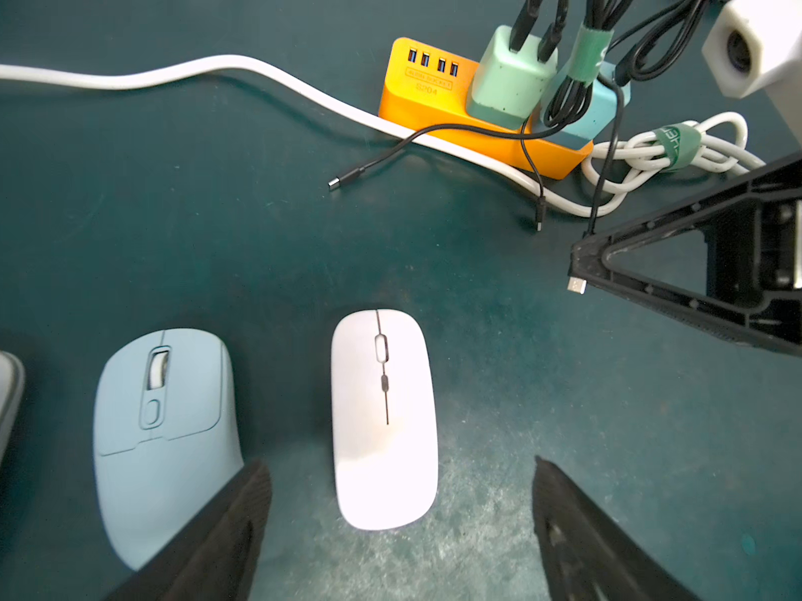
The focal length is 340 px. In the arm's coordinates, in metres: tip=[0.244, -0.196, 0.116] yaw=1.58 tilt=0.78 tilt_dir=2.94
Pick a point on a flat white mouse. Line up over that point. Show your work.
Flat white mouse: at (384, 416)
Going straight down, the gripper lands at: (365, 444)
Gap right in the image ≈ 0.009 m
Gap up in the image ≈ 0.013 m
Image right, in the arm's axes = (cos(yaw), sin(yaw)) = (cos(1.58), sin(1.58)) = (-0.009, 1.000)
Image up, in the arm's axes = (-sin(yaw), cos(yaw)) = (-1.000, -0.009)
Move = gap right * image right + gap up * image up = 0.009 * (-0.009, 1.000) + 0.013 * (-1.000, -0.009) = (-0.013, 0.009) m
Goal = tip + move = (0.244, -0.196) + (-0.013, 0.009) = (0.231, -0.187) m
Distance to move = sqrt((-0.013)^2 + 0.009^2) = 0.016 m
Lined up already (within 0.02 m)? 0.016 < 0.02, so yes
